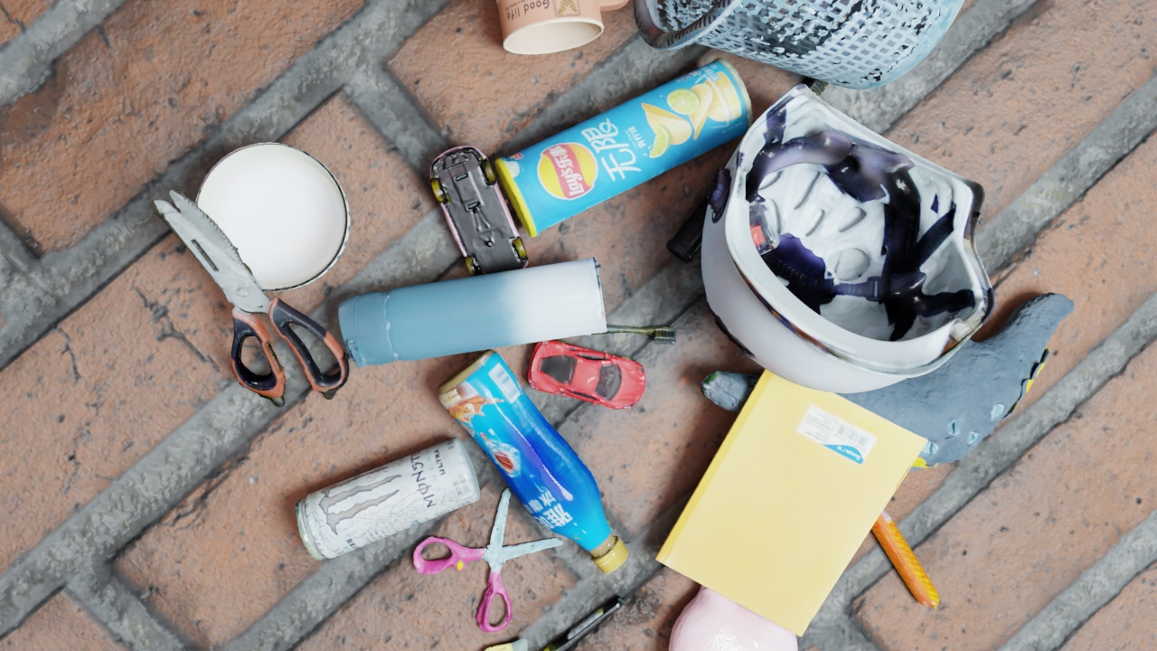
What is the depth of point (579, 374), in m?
0.718
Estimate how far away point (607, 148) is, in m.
0.667
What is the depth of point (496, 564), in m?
0.735
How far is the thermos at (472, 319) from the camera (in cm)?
69.0
